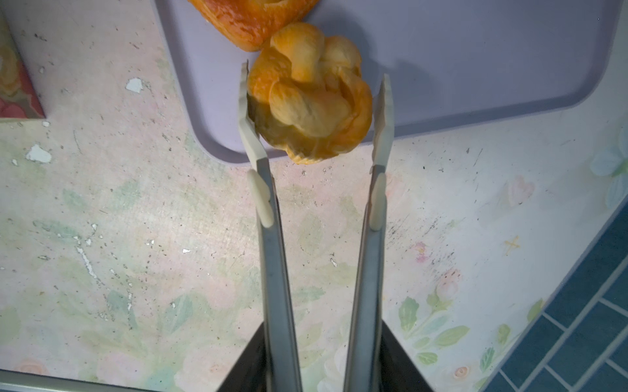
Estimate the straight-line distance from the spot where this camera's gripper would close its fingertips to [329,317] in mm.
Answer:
190

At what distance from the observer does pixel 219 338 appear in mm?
254

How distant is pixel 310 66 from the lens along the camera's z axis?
129 mm

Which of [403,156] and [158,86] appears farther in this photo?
[403,156]

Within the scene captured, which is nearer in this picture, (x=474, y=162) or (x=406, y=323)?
(x=474, y=162)

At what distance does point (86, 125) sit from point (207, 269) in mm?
149

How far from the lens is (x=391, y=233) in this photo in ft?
0.806

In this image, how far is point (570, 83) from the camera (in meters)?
0.221

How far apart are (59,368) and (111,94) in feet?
0.910

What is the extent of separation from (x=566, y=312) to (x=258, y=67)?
0.539m

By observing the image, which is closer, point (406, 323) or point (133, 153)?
point (133, 153)

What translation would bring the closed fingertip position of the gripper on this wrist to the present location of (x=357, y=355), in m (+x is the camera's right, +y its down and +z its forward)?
(0.013, -0.004, -0.022)

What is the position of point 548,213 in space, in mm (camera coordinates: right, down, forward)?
(280, 9, 271)

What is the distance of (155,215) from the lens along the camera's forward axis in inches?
7.99

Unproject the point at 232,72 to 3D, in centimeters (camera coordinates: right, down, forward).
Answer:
(-7.0, -9.9, 17.6)

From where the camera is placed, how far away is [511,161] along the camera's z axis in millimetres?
241

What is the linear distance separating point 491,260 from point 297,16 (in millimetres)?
325

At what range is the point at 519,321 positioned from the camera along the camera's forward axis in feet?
1.070

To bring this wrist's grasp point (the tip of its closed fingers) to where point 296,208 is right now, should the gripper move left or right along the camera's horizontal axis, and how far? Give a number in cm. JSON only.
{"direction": "left", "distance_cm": 2.2}

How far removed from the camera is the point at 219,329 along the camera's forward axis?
0.250m

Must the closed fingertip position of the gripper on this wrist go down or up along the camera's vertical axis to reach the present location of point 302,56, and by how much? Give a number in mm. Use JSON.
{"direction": "up", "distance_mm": 132}

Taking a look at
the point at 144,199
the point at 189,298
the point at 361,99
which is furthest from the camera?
the point at 189,298

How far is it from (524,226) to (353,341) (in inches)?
12.24

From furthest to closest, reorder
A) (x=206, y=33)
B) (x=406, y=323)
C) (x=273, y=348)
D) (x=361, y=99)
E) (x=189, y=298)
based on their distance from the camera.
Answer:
(x=406, y=323)
(x=189, y=298)
(x=206, y=33)
(x=361, y=99)
(x=273, y=348)

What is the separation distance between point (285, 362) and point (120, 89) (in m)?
0.218

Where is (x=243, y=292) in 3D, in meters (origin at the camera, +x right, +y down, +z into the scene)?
(-0.083, 0.089, 0.240)

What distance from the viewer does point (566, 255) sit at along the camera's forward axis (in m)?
0.299
